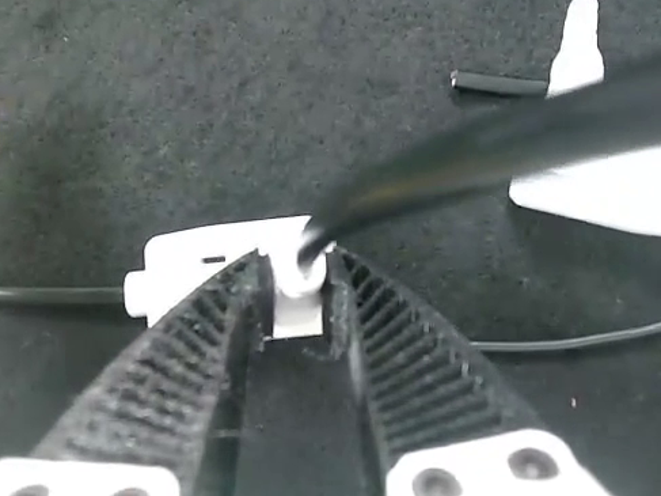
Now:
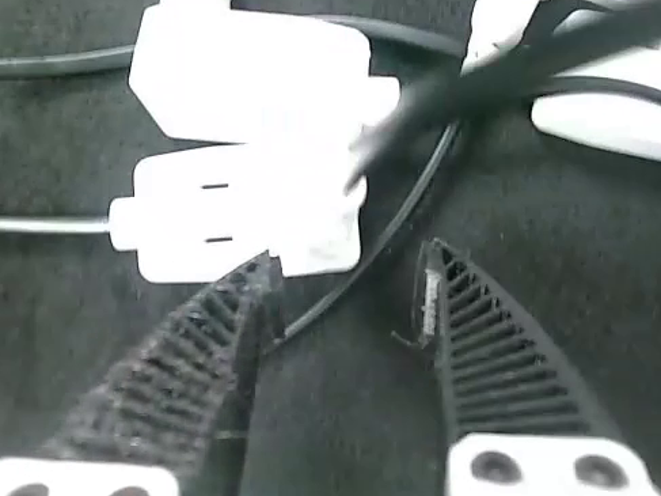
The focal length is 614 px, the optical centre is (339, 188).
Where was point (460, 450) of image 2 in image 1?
on the gripper
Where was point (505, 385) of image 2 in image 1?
on the gripper
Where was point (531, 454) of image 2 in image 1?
on the gripper
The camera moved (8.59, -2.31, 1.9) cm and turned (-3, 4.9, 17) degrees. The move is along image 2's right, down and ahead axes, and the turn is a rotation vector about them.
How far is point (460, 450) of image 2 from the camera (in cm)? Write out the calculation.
Same point in image 1: it moves with the camera, so can't triangulate
Depth ≈ 7.9 cm
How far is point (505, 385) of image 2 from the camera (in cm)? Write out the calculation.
Same point in image 1: it moves with the camera, so can't triangulate
Depth ≈ 9.2 cm
